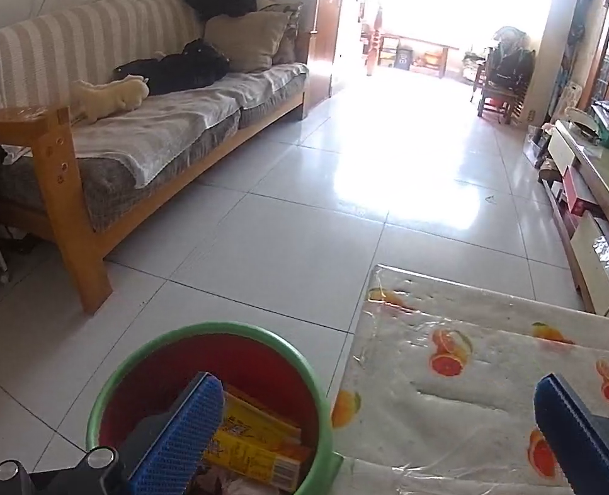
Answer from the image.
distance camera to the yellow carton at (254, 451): 34.6 centimeters
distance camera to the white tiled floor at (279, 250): 132.6 centimeters
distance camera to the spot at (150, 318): 104.8 centimeters
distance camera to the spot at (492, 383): 39.7 centimeters
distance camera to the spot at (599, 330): 45.7 centimeters
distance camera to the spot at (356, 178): 180.0 centimeters
